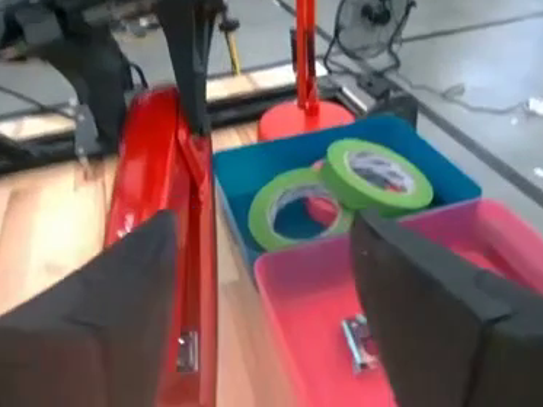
- sideways move to the tape at (x=370, y=179) (m): 0.147 right
- the tape at (x=370, y=179) depth from viewpoint (m): 0.509
